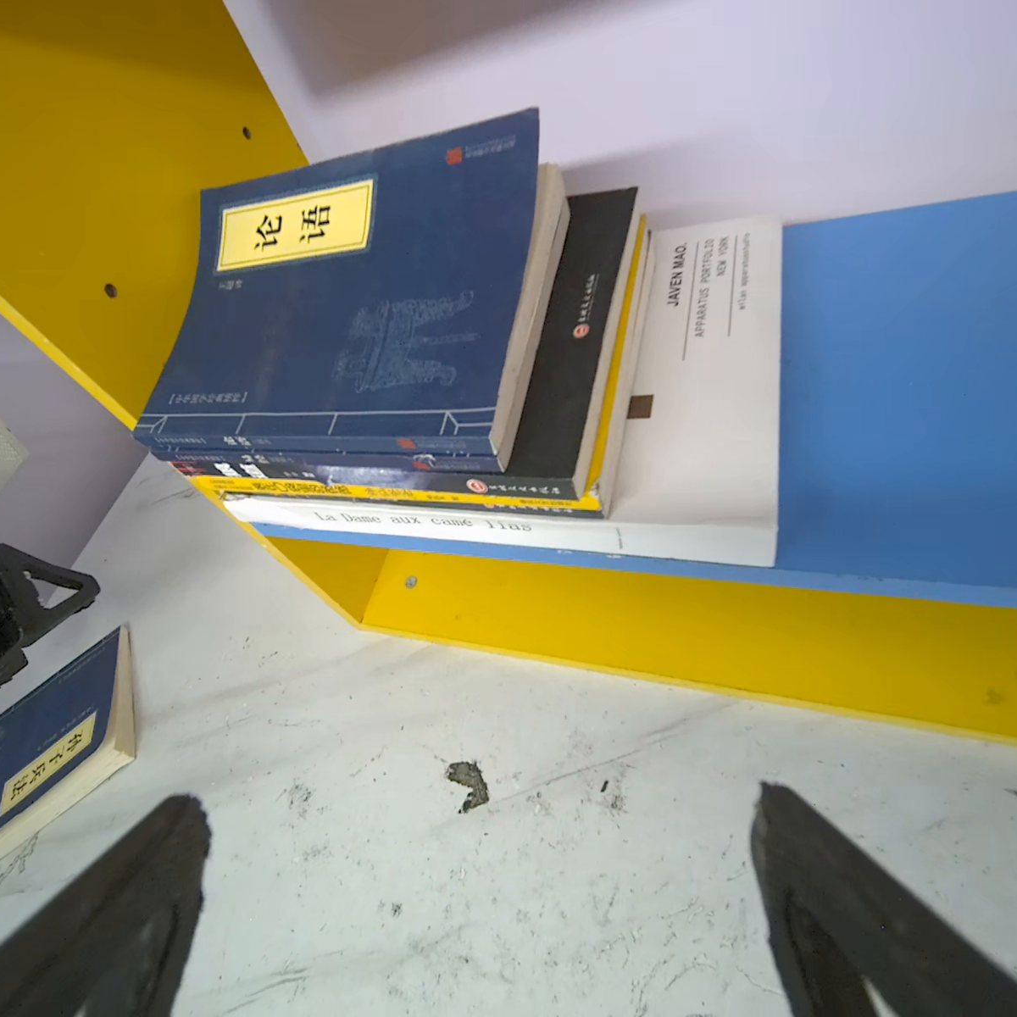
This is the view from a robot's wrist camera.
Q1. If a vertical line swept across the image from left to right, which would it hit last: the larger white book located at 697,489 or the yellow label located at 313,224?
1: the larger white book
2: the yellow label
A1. 1

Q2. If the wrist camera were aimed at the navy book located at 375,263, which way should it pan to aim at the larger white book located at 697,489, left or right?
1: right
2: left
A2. 1

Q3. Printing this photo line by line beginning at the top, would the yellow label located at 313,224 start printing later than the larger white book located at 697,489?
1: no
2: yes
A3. 1

